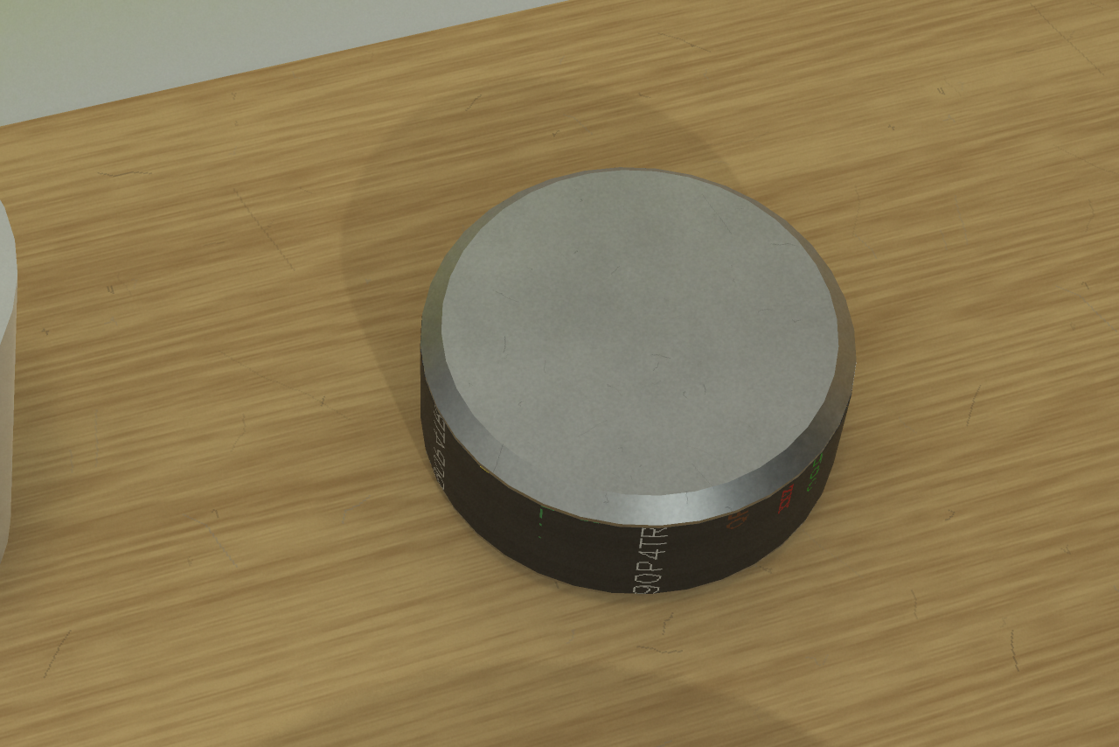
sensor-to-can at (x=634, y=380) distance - 451 mm
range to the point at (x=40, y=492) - 472 mm
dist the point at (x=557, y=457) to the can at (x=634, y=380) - 23 mm
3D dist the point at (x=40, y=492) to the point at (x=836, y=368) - 159 mm
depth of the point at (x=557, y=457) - 441 mm
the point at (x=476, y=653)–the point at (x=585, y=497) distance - 42 mm
